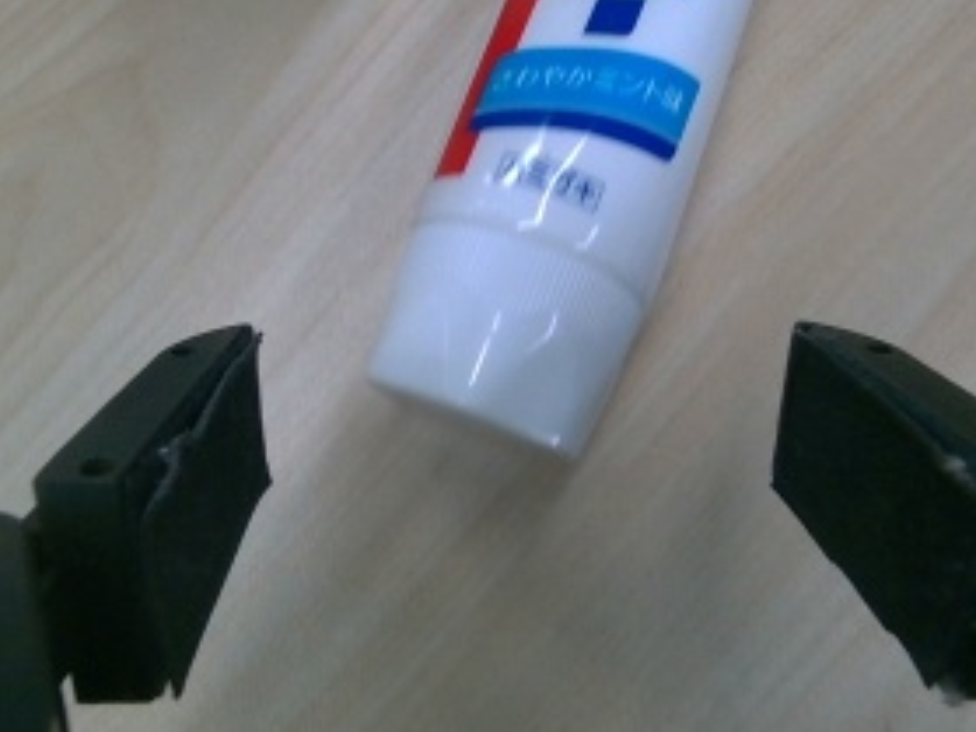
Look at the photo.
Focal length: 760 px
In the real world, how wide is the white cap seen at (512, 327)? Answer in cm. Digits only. 3.3
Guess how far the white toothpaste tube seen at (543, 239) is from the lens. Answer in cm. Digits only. 10.5
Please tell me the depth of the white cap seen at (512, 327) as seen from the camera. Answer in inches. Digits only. 4.1
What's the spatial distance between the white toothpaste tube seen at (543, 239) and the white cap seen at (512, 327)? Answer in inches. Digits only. 0.5
